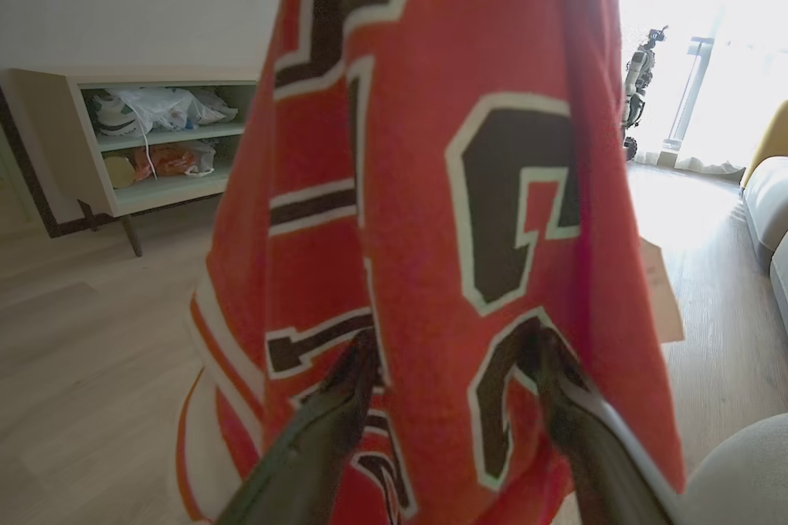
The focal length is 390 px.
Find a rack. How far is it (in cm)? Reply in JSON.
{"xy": [56, 89], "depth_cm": 96.6}
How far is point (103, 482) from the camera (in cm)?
58.5
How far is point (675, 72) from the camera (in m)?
3.217
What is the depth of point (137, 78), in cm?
111.1
